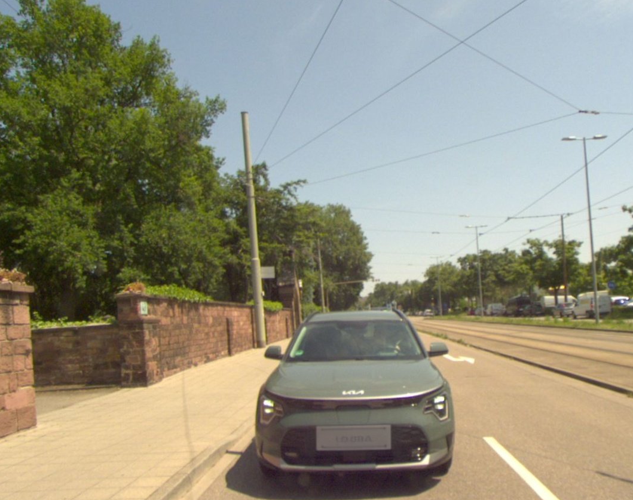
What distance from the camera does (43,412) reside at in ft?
33.3

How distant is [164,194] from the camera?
3761cm

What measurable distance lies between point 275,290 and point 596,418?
1427 inches

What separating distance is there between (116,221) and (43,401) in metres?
18.8

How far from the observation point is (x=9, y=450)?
23.0 feet

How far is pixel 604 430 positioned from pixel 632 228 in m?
43.8

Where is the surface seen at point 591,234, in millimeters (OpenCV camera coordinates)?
(14574, -781, 27739)

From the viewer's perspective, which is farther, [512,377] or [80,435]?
[512,377]

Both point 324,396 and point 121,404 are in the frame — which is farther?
point 121,404

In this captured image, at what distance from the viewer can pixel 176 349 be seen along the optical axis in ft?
47.6

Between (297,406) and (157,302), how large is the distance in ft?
31.2

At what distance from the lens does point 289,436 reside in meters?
4.31

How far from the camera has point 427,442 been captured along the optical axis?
13.8 feet

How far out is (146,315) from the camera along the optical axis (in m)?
12.8

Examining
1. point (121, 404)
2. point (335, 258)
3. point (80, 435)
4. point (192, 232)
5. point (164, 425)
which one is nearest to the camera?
point (80, 435)

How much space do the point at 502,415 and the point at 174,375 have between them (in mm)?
8998

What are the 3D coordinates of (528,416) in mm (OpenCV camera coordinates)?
(3282, 2545, 7824)

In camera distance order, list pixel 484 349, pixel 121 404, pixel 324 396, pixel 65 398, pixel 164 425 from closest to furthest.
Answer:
pixel 324 396
pixel 164 425
pixel 121 404
pixel 65 398
pixel 484 349

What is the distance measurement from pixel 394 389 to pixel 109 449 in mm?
4116

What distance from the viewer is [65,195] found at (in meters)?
26.3

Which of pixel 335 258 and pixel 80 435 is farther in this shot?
pixel 335 258

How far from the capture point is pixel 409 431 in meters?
4.18

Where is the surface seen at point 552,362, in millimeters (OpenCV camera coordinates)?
(6639, 3130, 14372)
